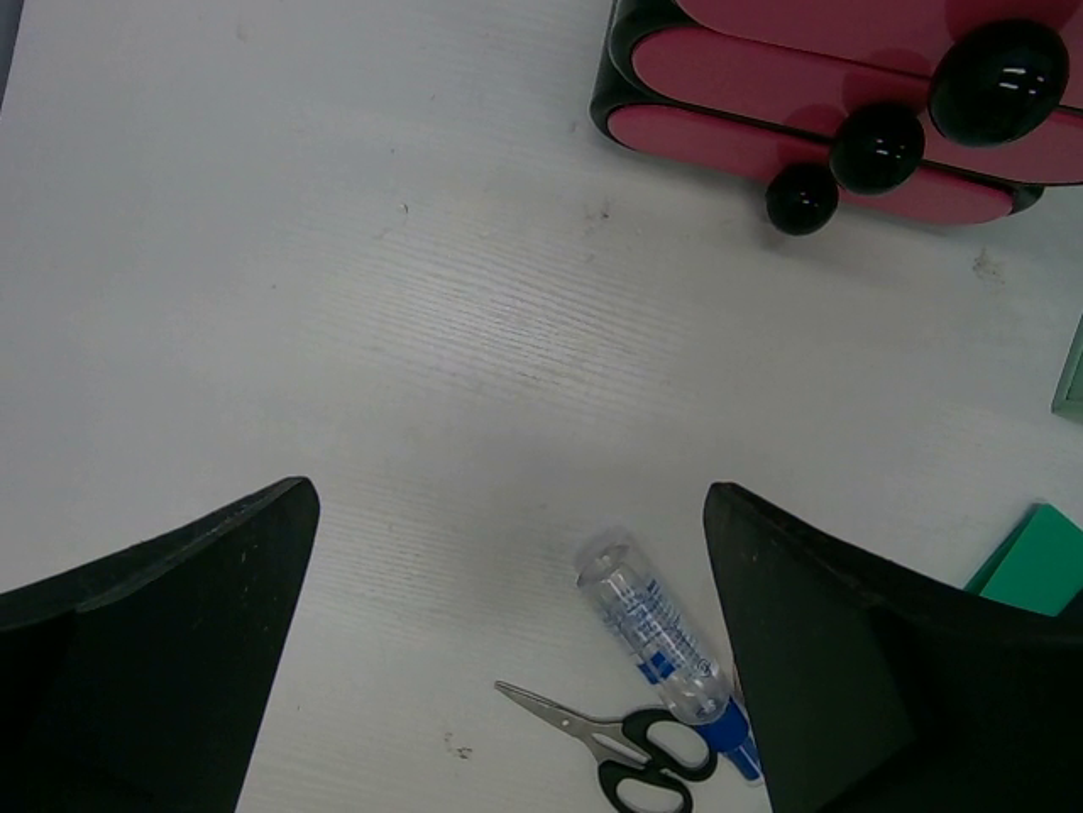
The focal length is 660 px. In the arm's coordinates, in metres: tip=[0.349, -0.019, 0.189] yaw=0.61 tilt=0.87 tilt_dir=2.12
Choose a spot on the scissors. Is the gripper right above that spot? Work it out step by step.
Scissors: at (648, 763)
Going straight down, the gripper lands at: (499, 447)
Offset right in the image ≈ 0.075 m
Offset up in the image ≈ -0.158 m
Image right, in the arm's axes = (cos(yaw), sin(yaw)) = (cos(0.61), sin(0.61)) = (0.820, 0.573)
Image up, in the arm's axes = (-sin(yaw), cos(yaw)) = (-0.573, 0.820)
Move = offset right × image right + offset up × image up = 0.075 × (0.820, 0.573) + (-0.158) × (-0.573, 0.820) = (0.152, -0.087) m
Target = tip + move = (0.349, -0.019) + (0.152, -0.087) = (0.501, -0.106) m
Length of the move = √(0.152² + (-0.087)²) = 0.175 m
Lined up (within 0.02 m)? 0.175 ≥ 0.02, so no
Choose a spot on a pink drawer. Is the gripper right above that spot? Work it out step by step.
Pink drawer: at (735, 148)
Going straight down, the gripper lands at: (499, 447)
Offset right in the image ≈ 0.098 m
Offset up in the image ≈ 0.129 m
Image right, in the arm's axes = (cos(yaw), sin(yaw)) = (cos(0.61), sin(0.61)) = (0.820, 0.573)
Image up, in the arm's axes = (-sin(yaw), cos(yaw)) = (-0.573, 0.820)
Move = offset right × image right + offset up × image up = 0.098 × (0.820, 0.573) + 0.129 × (-0.573, 0.820) = (0.006, 0.162) m
Target = tip + move = (0.349, -0.019) + (0.006, 0.162) = (0.355, 0.143) m
Length of the move = √(0.006² + 0.162²) = 0.162 m
Lined up (within 0.02 m)? 0.162 ≥ 0.02, so no
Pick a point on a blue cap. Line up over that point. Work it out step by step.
Blue cap: at (728, 735)
Going straight down, the gripper lands at: (499, 447)
Offset right in the image ≈ 0.108 m
Offset up in the image ≈ -0.135 m
Image right, in the arm's axes = (cos(yaw), sin(yaw)) = (cos(0.61), sin(0.61)) = (0.820, 0.573)
Image up, in the arm's axes = (-sin(yaw), cos(yaw)) = (-0.573, 0.820)
Move = offset right × image right + offset up × image up = 0.108 × (0.820, 0.573) + (-0.135) × (-0.573, 0.820) = (0.166, -0.049) m
Target = tip + move = (0.349, -0.019) + (0.166, -0.049) = (0.515, -0.068) m
Length of the move = √(0.166² + (-0.049)²) = 0.173 m
Lined up before moving (within 0.02 m)? 0.173 ≥ 0.02, so no
